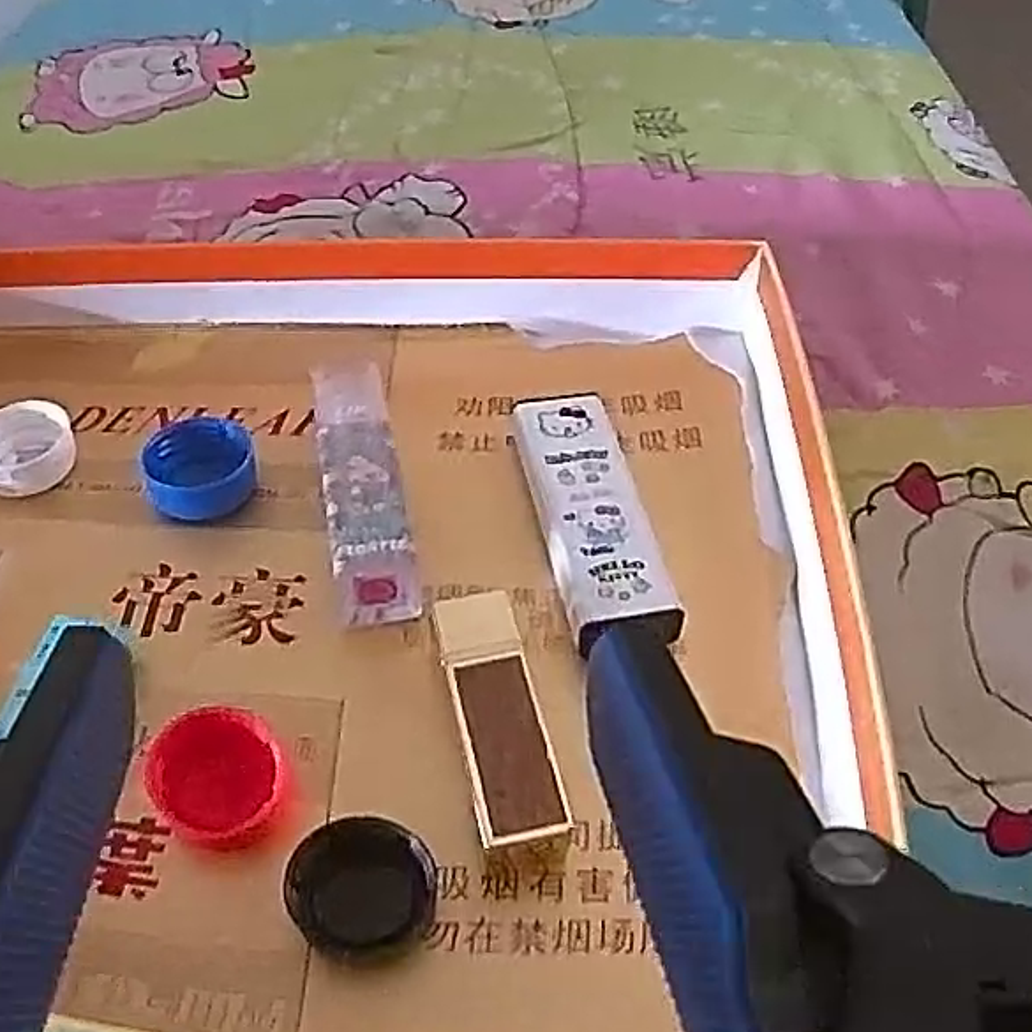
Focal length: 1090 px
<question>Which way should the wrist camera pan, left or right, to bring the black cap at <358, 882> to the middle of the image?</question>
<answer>left</answer>
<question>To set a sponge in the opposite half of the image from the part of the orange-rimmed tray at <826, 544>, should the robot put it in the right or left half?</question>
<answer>left</answer>
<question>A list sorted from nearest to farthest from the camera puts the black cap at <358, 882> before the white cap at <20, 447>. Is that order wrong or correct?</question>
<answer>correct</answer>
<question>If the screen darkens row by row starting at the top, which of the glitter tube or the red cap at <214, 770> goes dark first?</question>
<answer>the glitter tube</answer>
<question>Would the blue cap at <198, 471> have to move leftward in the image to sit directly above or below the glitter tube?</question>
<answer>no</answer>
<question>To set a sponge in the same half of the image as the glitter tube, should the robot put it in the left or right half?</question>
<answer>left</answer>
